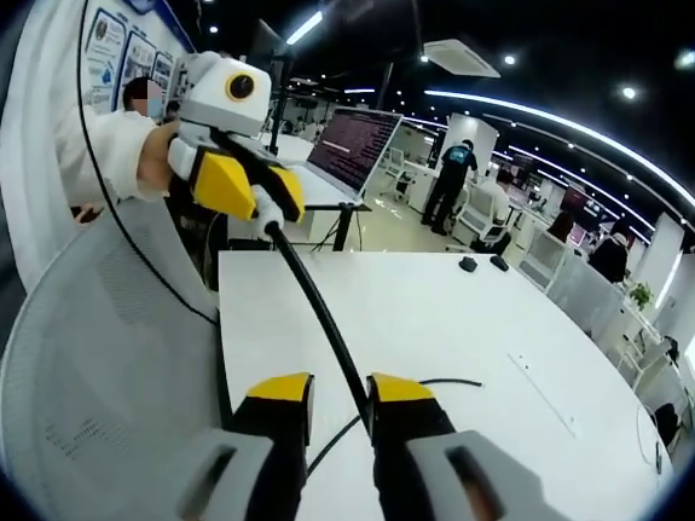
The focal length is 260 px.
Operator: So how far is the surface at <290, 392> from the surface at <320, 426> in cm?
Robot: 25.0
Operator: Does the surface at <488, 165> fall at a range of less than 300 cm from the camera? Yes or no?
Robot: no
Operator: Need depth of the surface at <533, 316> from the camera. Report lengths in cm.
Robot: 68.2
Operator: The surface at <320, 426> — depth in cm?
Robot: 27.9
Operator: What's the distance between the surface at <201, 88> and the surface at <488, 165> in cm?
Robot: 651.0
